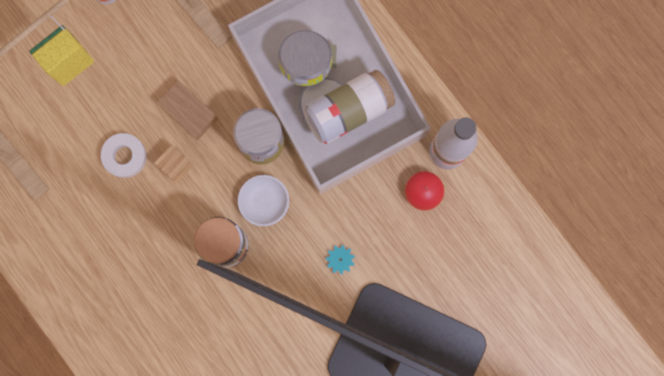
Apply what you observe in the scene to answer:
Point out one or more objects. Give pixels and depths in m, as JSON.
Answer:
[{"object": "block", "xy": [188, 110], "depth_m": 1.679}, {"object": "gear", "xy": [336, 261], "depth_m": 1.676}]

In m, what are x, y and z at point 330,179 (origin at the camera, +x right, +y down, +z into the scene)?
(-0.002, -0.013, 1.624)

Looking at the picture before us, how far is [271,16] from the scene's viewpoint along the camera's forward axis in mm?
1711

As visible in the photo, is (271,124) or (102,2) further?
(102,2)

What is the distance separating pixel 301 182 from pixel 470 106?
37.10 inches

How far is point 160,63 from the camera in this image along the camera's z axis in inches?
67.72

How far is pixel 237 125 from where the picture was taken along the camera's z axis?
159.7cm

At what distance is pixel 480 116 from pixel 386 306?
0.980 m

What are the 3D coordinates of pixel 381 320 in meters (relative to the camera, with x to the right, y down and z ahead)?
(0.080, 0.212, 1.664)

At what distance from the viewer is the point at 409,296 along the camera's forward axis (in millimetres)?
1678

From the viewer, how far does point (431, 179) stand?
1.644 metres

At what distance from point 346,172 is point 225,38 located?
1.018ft

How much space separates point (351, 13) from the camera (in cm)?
172.7

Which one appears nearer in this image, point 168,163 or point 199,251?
point 199,251

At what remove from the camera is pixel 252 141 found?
5.232 feet

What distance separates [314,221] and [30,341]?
1085 millimetres

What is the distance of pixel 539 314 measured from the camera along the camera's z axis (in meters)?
1.675

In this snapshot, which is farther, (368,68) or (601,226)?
(601,226)
